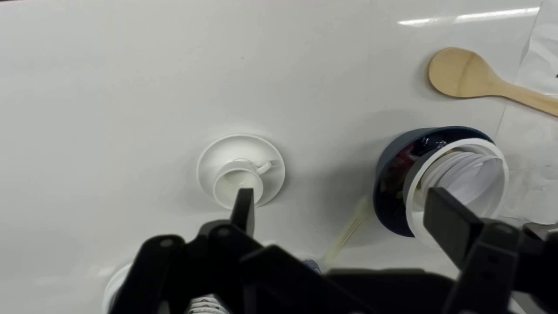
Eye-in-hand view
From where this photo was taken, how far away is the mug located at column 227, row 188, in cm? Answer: Depth: 45.5 centimetres.
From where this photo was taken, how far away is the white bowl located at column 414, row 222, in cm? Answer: Depth: 41.6 centimetres.
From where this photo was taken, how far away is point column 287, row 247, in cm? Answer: Depth: 53.5 centimetres.
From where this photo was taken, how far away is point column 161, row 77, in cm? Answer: Depth: 38.0 centimetres.
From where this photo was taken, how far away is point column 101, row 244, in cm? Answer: Depth: 49.4 centimetres.
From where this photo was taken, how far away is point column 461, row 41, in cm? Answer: Depth: 39.7 centimetres.
